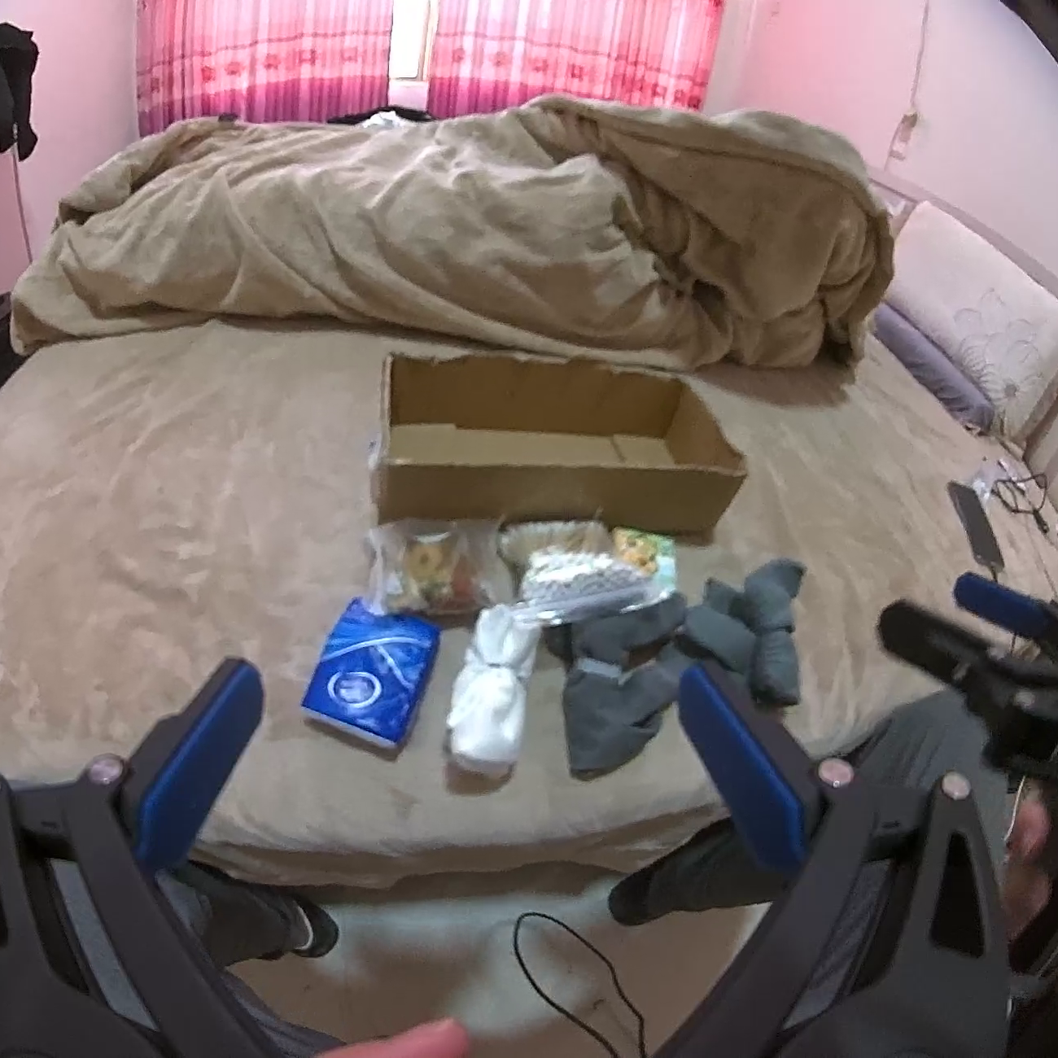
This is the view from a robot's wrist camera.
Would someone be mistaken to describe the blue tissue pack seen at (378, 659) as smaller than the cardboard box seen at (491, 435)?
No.
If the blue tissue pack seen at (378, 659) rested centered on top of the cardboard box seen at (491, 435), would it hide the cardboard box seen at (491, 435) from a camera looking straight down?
No.
